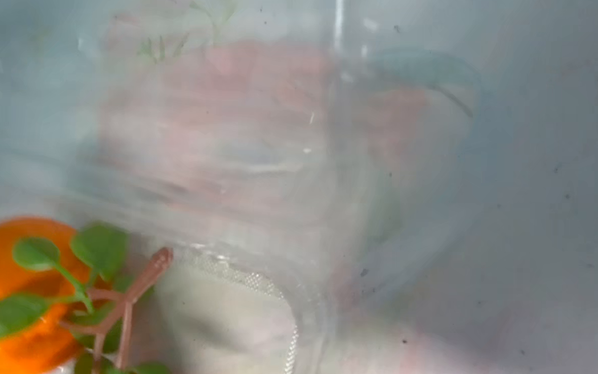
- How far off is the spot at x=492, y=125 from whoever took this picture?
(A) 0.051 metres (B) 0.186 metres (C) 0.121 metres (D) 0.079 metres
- (C)
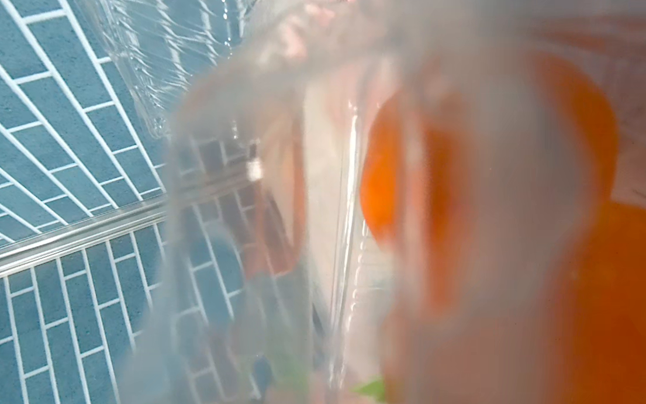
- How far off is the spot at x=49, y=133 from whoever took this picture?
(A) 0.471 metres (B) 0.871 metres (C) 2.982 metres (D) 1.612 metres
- (A)
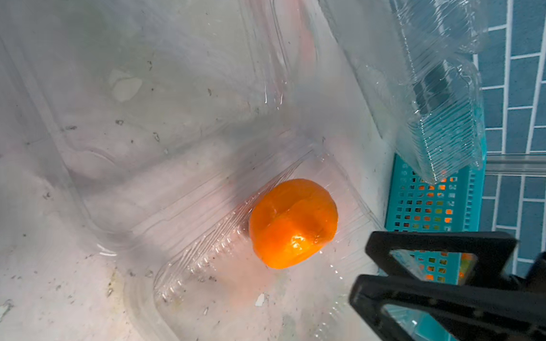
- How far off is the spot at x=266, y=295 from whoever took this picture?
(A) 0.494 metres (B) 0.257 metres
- (B)
